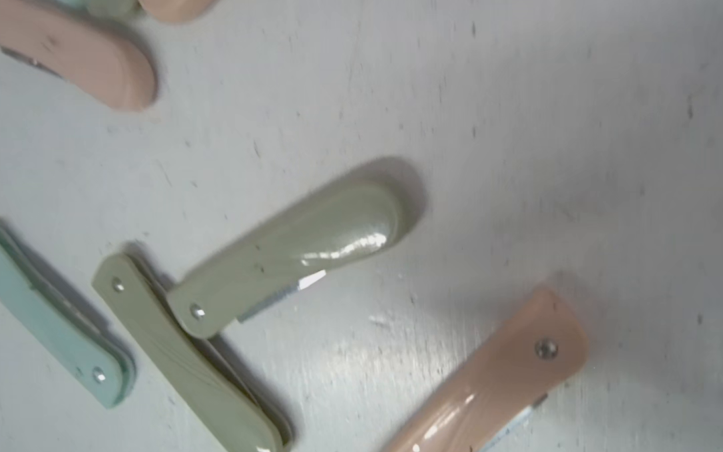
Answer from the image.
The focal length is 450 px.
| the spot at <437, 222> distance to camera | 12.5 cm. |
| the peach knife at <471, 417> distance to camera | 12.2 cm. |
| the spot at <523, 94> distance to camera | 11.3 cm. |
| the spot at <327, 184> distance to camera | 13.7 cm. |
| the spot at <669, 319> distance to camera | 10.6 cm. |
